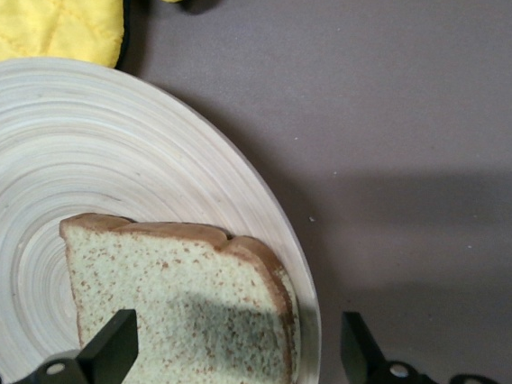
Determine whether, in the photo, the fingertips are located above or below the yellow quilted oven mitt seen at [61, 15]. Below.
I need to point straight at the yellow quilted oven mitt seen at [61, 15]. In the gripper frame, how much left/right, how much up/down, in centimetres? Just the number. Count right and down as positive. (-9.8, -15.1)
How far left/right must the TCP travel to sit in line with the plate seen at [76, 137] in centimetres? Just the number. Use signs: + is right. -9.7
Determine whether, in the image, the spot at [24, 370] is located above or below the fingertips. Below.
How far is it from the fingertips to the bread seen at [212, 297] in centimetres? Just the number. 1.8
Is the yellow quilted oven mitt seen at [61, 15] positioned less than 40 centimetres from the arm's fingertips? Yes.
